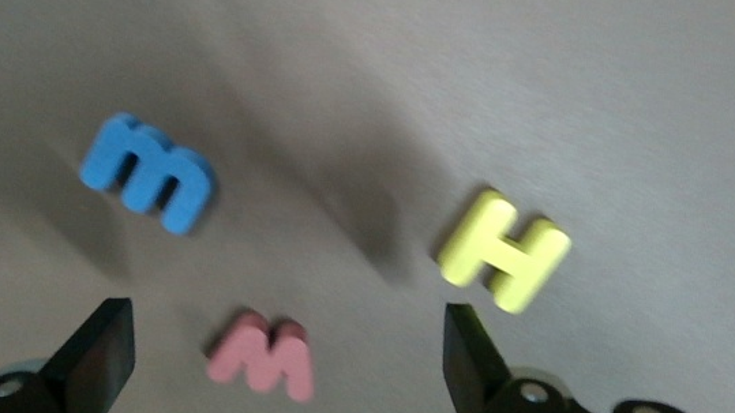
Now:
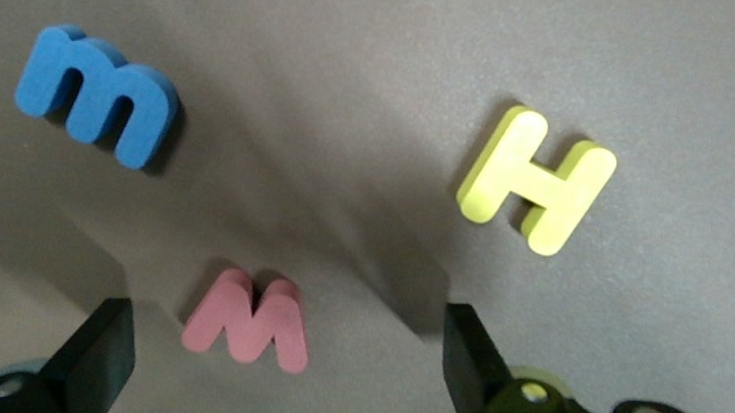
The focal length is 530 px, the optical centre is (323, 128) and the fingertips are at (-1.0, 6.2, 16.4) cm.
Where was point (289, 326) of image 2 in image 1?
[298, 363]
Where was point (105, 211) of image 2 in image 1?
[148, 265]
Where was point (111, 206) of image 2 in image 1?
[153, 261]
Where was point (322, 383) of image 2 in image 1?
[324, 410]
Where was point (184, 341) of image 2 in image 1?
[209, 373]
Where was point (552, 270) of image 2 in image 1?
[518, 323]
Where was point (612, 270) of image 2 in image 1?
[567, 324]
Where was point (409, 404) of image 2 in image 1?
out of view
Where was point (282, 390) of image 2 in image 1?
out of view
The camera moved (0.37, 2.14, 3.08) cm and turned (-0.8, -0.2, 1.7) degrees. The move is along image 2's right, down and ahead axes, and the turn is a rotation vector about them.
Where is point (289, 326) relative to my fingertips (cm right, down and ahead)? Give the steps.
Same point in image 1: (298, 363)
Lens distortion: small
Corrected for the turn = (298, 363) rotated by (0.8, 0.2, -1.7) degrees = (307, 355)
Disparity in y = 355 - 326 = 29 px
Pixels from centre = 355 - 128 = 227 px
Depth = (focal length * move down - pixels from centre * move ahead) / disparity = (530 * 2.14 - 227 * 3.08) / 29 = (1134.2 - 699.16) / 29 = 435.04 / 29 = 15.0 cm
Right of the camera = (x - centre x) * depth / focal length = (289 - 323) * 15.0 / 530 = -1.0 cm
Down from the camera = (y - centre y) * depth / focal length = (326 - 128) * 15.0 / 530 = 5.6 cm
From the fingertips = (right, down, depth) - fingertips = (-1.0, 5.6, 15.0) - (-1.0, 6.2, 16.4) = (0.0, -0.6, -1.4) cm
Would closing now pinch that exact spot? yes
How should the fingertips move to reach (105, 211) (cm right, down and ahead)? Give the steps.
Same point in image 1: (148, 265)
Lens distortion: small
Corrected for the turn = (148, 265) rotated by (0.8, 0.2, -1.7) degrees = (155, 262)
Disparity in y = 262 - 211 = 51 px
Pixels from centre = 262 - 128 = 134 px
Depth = (focal length * move down - pixels from centre * move ahead) / disparity = (530 * 2.14 - 134 * 3.08) / 51 = (1134.2 - 412.72) / 51 = 721.48 / 51 = 14.1 cm
Right of the camera = (x - centre x) * depth / focal length = (105 - 323) * 14.1 / 530 = -5.8 cm
Down from the camera = (y - centre y) * depth / focal length = (211 - 128) * 14.1 / 530 = 2.2 cm
From the fingertips = (right, down, depth) - fingertips = (-5.8, 2.2, 14.1) - (-1.0, 6.2, 16.4) = (-4.8, -4.0, -2.3) cm
Would closing now pinch that exact spot? no
